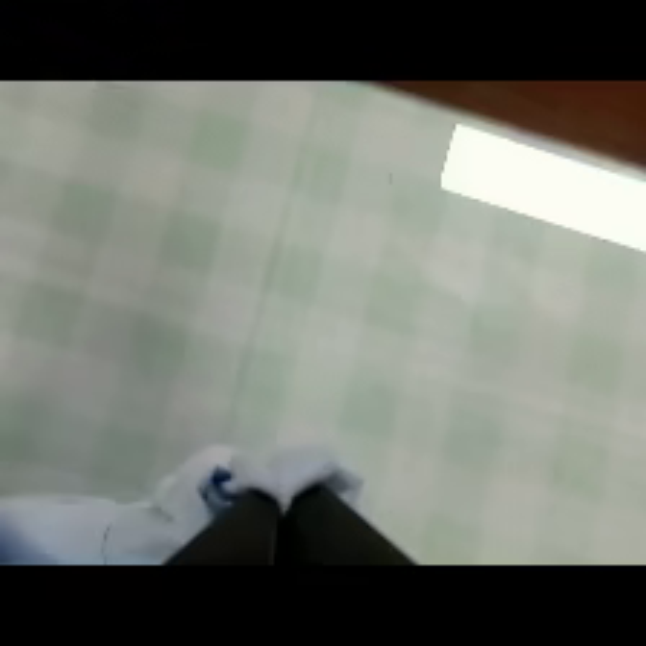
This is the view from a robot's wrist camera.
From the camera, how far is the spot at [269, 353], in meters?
0.48 meters
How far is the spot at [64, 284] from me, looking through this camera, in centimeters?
47 centimeters
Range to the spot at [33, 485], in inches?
18 inches
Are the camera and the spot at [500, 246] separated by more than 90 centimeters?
no
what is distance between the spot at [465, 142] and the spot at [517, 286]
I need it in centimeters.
13 centimeters
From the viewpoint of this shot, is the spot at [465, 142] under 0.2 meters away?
no
